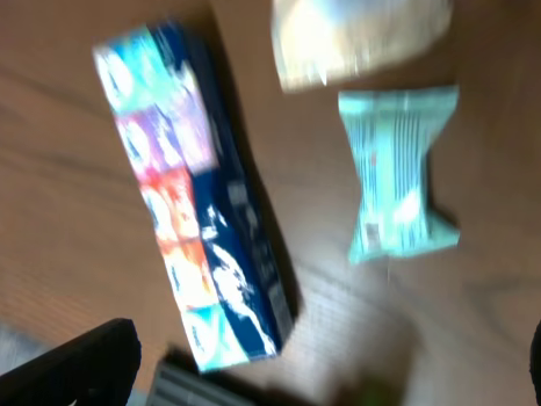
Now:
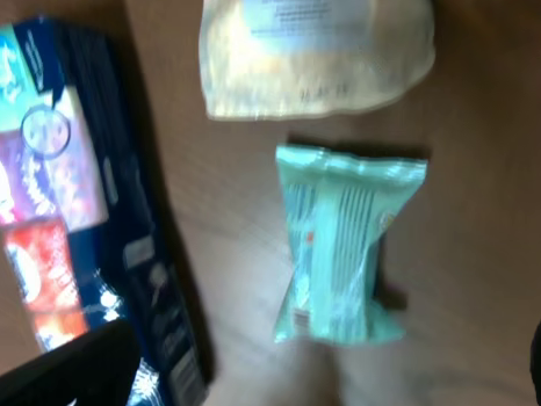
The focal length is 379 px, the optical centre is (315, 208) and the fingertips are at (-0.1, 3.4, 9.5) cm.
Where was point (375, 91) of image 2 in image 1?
[411, 34]
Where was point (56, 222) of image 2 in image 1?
[181, 169]
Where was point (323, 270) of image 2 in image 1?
[386, 185]
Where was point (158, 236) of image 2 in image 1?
[249, 189]
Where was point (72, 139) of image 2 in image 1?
[192, 104]
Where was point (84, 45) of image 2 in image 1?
[193, 42]
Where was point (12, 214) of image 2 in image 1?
[150, 167]
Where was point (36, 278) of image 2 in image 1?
[166, 215]
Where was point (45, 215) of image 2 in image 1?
[174, 165]
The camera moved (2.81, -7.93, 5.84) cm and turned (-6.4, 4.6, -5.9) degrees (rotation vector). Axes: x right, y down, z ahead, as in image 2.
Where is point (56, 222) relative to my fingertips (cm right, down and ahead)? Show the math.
Same point in image 1: (181, 169)
Lens distortion: small
With the camera's turn undone = (181, 169) rotated by (6.4, -4.6, 5.9) degrees = (150, 108)
Disparity in y = 108 - 222 = -114 px
Pixels from centre = 108 - 208 = -100 px
Depth = (focal length · move down - pixels from centre · move ahead) / disparity = (379 · (-7.93) - (-100) · 5.84) / (-114) = (-3005.47 - (-584)) / (-114) = -2421.47 / (-114) = 21.2 cm
Right of the camera ≈ -14.7 cm
Down from the camera ≈ 0.8 cm
From the fingertips = (right, down, depth) - fingertips = (-14.7, 0.8, 21.2) - (-0.1, 3.4, 9.5) = (-14.6, -2.6, 11.7) cm
Between the fingers? no
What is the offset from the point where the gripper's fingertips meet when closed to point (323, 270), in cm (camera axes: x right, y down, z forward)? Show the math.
Same point in image 1: (386, 185)
Lens distortion: small
With the camera's turn undone = (386, 185) rotated by (6.4, -4.6, 5.9) degrees = (360, 149)
Disparity in y = 149 - 270 = -121 px
Pixels from centre = 149 - 208 = -59 px
Depth = (focal length · move down - pixels from centre · move ahead) / disparity = (379 · (-7.93) - (-59) · 5.84) / (-121) = (-3005.47 - (-344.56)) / (-121) = -2660.91 / (-121) = 22.0 cm
Right of the camera = (x - centre x) · depth / focal length = (323 - 315) · 22.0 / 379 = 0.5 cm
Down from the camera = (y - centre y) · depth / focal length = (270 - 208) · 22.0 / 379 = 3.6 cm
From the fingertips = (right, down, depth) - fingertips = (0.5, 3.6, 22.0) - (-0.1, 3.4, 9.5) = (0.6, 0.2, 12.5) cm
Between the fingers? no
